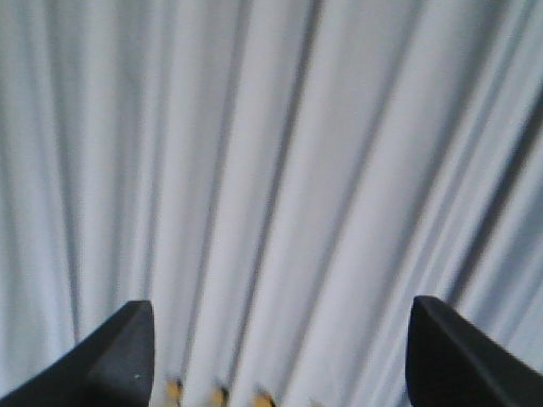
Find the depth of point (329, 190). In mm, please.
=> 989 millimetres.
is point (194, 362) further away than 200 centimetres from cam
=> No
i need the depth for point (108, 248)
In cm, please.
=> 104.5 centimetres.
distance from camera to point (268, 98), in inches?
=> Roughly 34.4 inches from the viewpoint.
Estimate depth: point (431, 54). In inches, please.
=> Somewhere near 32.5 inches.
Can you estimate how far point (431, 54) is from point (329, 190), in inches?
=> Close to 11.9 inches.
